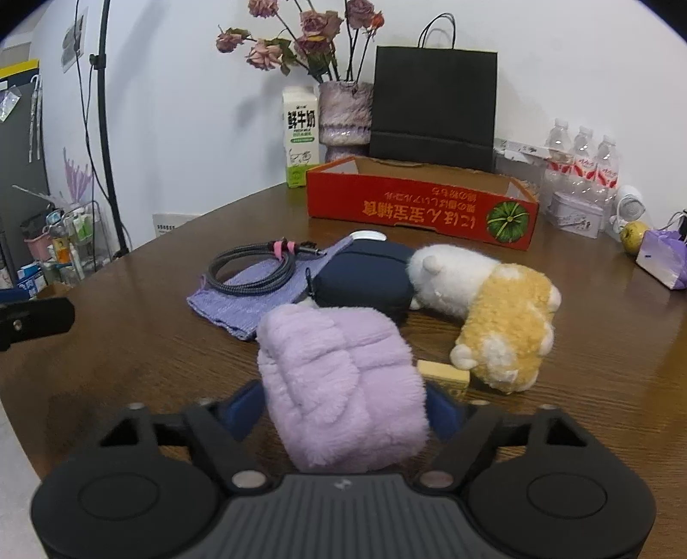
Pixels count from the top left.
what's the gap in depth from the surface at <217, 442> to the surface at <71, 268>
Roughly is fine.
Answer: 46in.
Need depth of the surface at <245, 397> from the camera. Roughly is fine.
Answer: 4in.
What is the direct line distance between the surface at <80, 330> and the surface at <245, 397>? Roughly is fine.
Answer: 10in.
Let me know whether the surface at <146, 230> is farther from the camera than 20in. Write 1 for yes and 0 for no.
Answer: 1
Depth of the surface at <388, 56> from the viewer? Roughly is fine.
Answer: 19in.
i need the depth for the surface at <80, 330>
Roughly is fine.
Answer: 9in.
